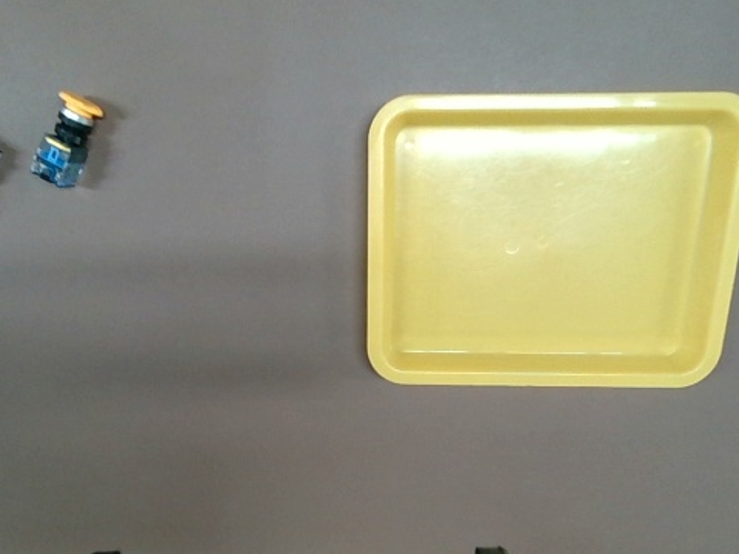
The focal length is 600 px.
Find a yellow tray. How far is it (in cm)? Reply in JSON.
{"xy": [556, 233], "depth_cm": 55.8}
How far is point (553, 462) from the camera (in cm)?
62.3
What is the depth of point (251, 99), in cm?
54.3
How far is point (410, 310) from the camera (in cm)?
58.9
